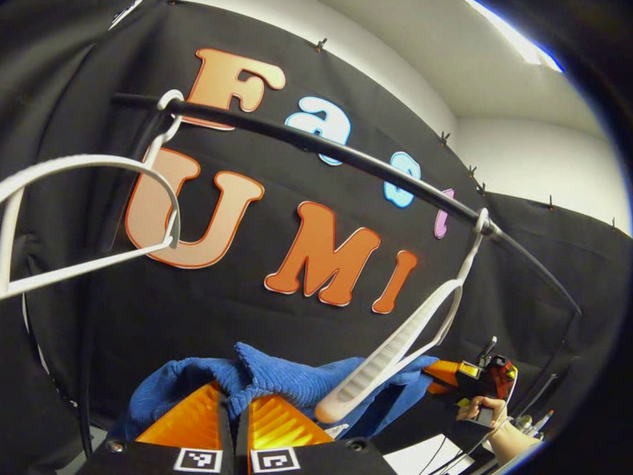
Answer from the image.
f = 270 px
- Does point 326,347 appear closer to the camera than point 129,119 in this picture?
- No.
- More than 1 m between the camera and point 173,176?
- No.
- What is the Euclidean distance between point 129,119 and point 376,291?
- 0.976 m.
